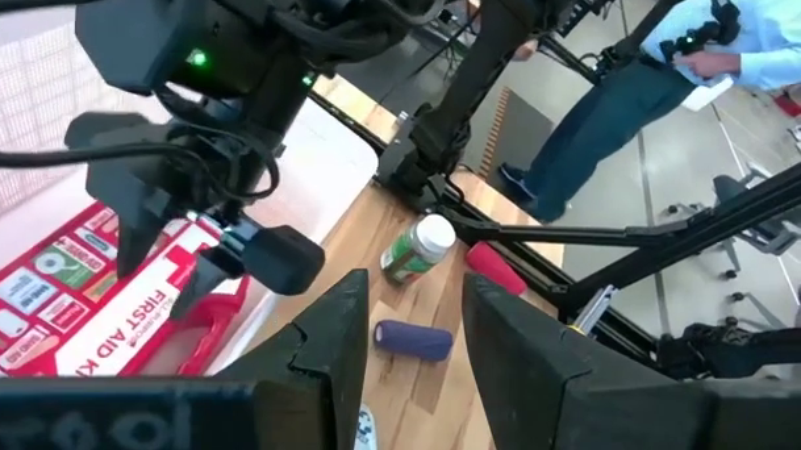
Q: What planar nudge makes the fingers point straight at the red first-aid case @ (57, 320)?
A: For a straight-on approach to the red first-aid case, shift the end effector 27.4 centimeters left and 13.7 centimeters down.
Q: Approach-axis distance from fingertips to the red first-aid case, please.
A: Counting only the direction the gripper points, the red first-aid case is ahead of the jaw tips by 19.4 centimeters.
